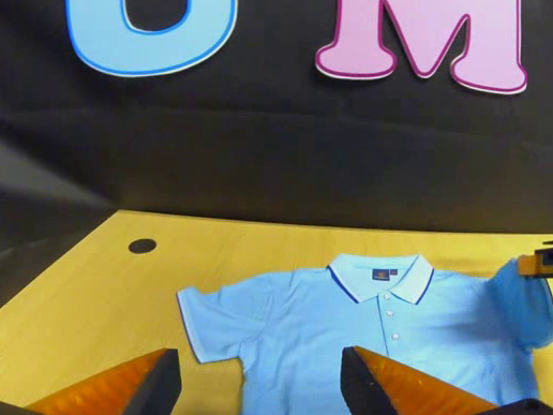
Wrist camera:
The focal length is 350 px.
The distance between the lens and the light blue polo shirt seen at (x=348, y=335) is 409 millimetres.
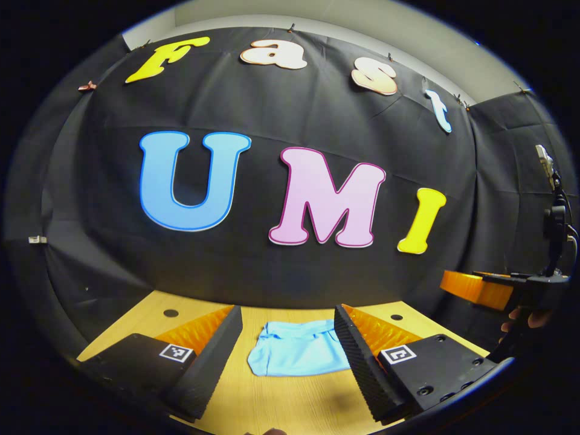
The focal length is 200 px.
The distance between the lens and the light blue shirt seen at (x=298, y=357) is 387 millimetres.
